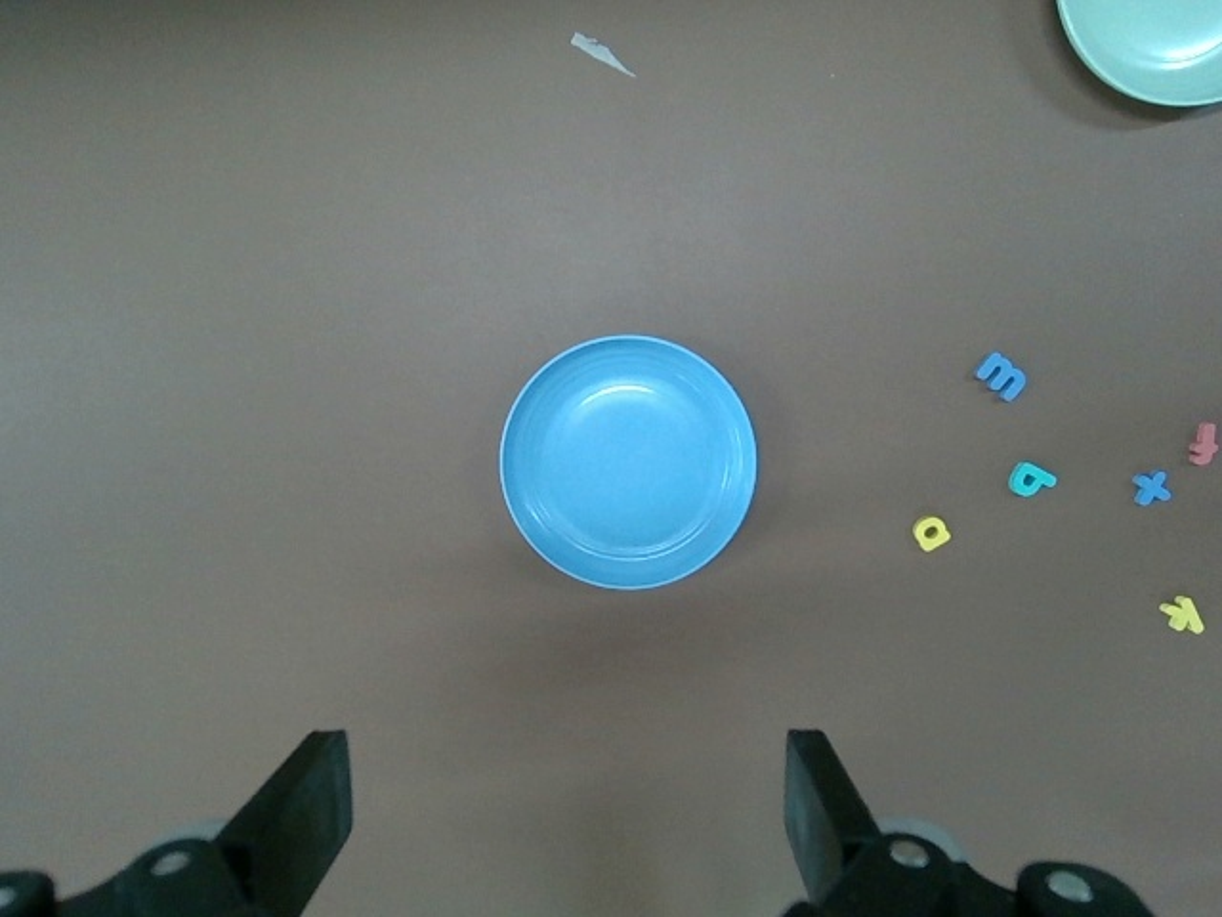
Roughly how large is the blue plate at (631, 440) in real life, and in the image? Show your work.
Actual size ≈ 19.6 cm
Edges: (501, 462), (755, 462)
Apparent size = 755 - 501 = 254 px
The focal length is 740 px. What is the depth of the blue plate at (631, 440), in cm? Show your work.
Distance from the camera = focal length · actual size / apparent size = 740 · 19.6 / 254 = 57.1 cm
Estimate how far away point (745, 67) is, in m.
0.550
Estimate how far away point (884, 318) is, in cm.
57.4
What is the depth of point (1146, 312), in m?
0.568
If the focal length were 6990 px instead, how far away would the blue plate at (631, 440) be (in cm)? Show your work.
Distance from the camera = focal length · actual size / apparent size = 6990 · 19.6 / 254 = 539.4 cm
